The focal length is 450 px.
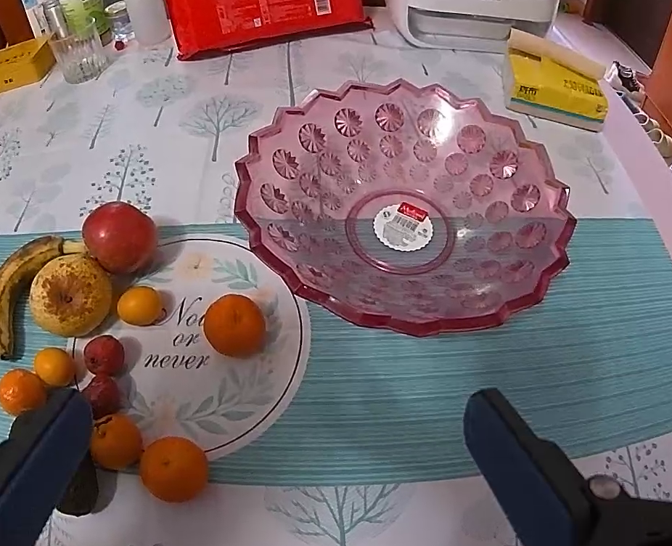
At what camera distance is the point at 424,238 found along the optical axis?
1.277ft

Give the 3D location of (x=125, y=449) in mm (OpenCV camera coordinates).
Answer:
(-139, 121, 259)

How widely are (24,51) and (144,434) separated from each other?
71.2 centimetres

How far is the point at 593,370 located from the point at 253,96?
1.581ft

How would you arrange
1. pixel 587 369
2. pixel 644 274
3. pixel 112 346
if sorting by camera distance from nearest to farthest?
pixel 112 346 → pixel 587 369 → pixel 644 274

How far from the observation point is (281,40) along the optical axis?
60.7cm

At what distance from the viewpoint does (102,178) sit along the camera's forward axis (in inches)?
17.17

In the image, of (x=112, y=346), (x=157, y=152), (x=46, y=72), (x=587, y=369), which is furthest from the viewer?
(x=46, y=72)

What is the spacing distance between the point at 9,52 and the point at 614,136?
1.004m

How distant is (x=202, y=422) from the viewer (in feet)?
0.978

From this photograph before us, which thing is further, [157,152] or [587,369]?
[157,152]

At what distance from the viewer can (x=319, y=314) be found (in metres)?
0.351

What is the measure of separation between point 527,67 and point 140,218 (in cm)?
48.4

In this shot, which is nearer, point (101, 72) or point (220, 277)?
point (220, 277)

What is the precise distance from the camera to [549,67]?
469 millimetres

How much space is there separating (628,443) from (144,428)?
1.255 ft

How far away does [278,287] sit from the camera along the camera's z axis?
1.194ft

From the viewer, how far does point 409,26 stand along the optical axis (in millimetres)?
567

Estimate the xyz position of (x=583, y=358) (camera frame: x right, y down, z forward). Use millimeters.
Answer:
(211, 72, 328)

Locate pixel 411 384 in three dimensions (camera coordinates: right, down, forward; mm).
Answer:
(57, 82, 320)

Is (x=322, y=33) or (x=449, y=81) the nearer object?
(x=449, y=81)

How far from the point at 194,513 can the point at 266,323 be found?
0.513 feet

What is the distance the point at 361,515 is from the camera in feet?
0.869
